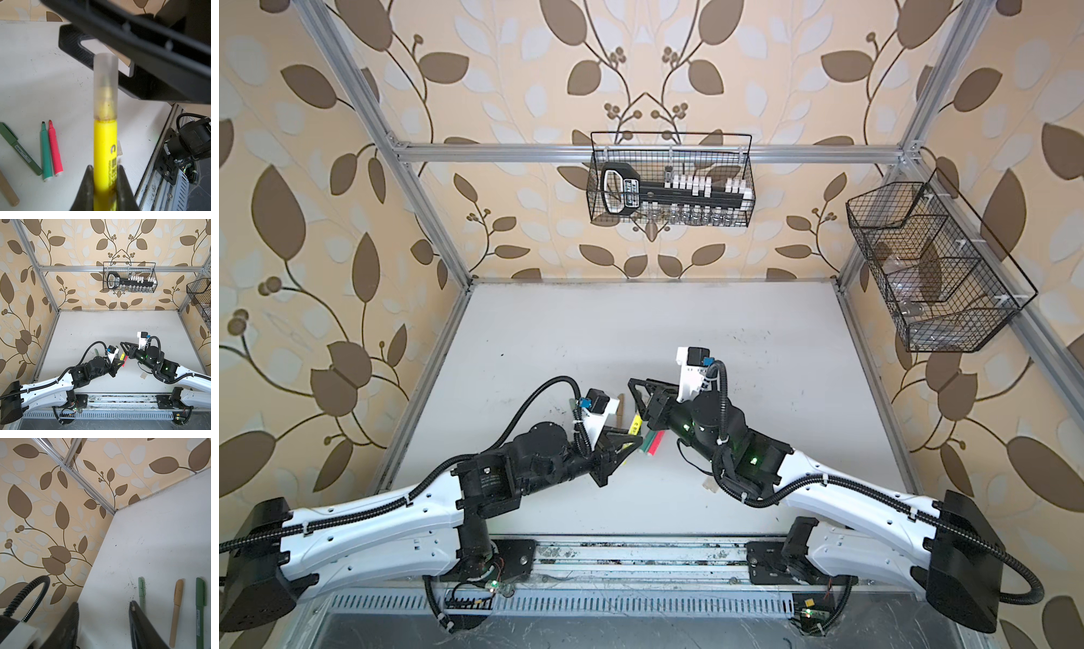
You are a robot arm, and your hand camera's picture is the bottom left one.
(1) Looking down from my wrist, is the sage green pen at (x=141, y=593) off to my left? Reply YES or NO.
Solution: NO.
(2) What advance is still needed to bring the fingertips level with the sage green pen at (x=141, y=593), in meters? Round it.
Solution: 0.19
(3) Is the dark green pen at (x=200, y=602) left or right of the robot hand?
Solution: right
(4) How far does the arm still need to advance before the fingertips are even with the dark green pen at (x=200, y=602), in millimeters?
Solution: 107
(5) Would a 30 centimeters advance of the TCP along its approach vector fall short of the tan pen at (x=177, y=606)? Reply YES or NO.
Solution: NO.
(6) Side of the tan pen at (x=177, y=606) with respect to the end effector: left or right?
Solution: right
